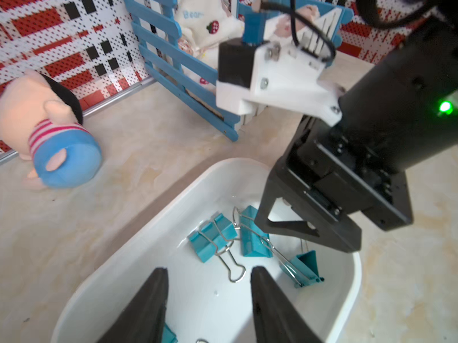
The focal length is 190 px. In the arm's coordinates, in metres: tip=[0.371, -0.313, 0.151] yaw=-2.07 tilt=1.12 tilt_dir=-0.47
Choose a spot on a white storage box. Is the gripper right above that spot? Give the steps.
White storage box: pixel (208, 312)
Where the gripper would land: (215, 304)
Offset right in the picture ≈ -0.007 m
Offset up in the picture ≈ -0.007 m
Picture right, in the arm's axes = (cos(yaw), sin(yaw)) = (cos(-2.07), sin(-2.07)) = (-0.479, -0.878)
Picture up, in the arm's axes = (-sin(yaw), cos(yaw)) = (0.878, -0.479)
Move = offset right * picture right + offset up * picture up = -0.007 * (-0.479, -0.878) + (-0.007) * (0.878, -0.479) = (-0.003, 0.009) m
Target = tip + move = (0.371, -0.313) + (-0.003, 0.009) = (0.368, -0.304) m
Length of the move = sqrt((-0.003)^2 + 0.009^2) = 0.009 m
Lined up (within 0.02 m)? 0.009 < 0.02, so yes
